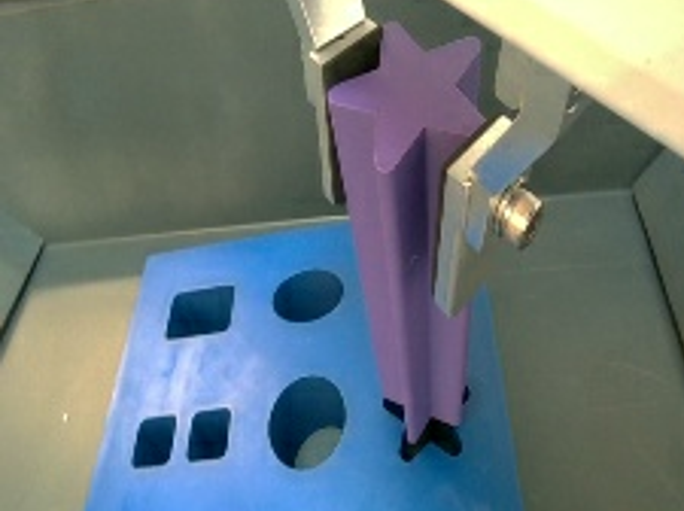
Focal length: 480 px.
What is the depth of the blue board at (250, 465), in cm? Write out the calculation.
Actual size ≈ 22.6 cm
Edge pixels: (98, 465), (515, 465)
Apparent size = 515 − 98 = 417 px
Depth = focal length × actual size / apparent size = 480 × 22.6 / 417 = 26.0 cm
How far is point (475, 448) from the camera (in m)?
0.242
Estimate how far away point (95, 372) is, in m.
0.357
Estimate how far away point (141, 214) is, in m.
0.406
